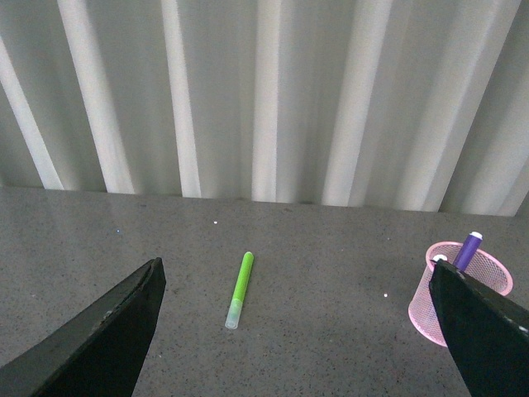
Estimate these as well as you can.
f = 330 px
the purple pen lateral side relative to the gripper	Right.
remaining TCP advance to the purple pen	17.8cm.
